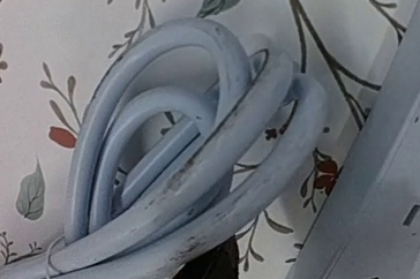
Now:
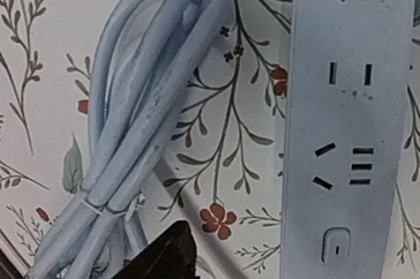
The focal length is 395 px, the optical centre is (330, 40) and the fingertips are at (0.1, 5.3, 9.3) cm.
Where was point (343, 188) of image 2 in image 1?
out of view
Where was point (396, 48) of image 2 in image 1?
out of view
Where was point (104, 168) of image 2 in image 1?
[86, 267]
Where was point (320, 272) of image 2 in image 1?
out of view
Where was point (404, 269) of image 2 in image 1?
out of view
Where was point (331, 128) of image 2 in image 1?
[383, 265]
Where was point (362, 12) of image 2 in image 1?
out of view
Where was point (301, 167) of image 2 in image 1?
out of view
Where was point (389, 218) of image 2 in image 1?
out of view
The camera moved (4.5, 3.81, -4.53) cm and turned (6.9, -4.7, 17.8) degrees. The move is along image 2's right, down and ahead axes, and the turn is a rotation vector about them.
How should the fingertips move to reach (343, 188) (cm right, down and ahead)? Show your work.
Same point in image 1: out of view, so can't triangulate
Depth ≈ 14.2 cm
Right of the camera ≈ 0.5 cm
Down from the camera ≈ 5.6 cm
Offset = (right, down, depth) - fingertips = (0.5, 5.6, 14.2) - (0.1, 5.3, 9.3) = (0.4, 0.3, 4.9) cm
Is that point where the fingertips would close? no
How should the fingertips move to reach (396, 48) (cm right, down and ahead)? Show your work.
Same point in image 1: out of view, so can't triangulate
Depth ≈ 14.0 cm
Right of the camera = (x - centre x) × depth / focal length = (396 - 330) × 14.0 / 395 = 2.3 cm
Down from the camera = (y - centre y) × depth / focal length = (48 - 40) × 14.0 / 395 = 0.3 cm
Offset = (right, down, depth) - fingertips = (2.3, 0.3, 14.0) - (0.1, 5.3, 9.3) = (2.2, -5.0, 4.7) cm
Is that point where the fingertips would close? no
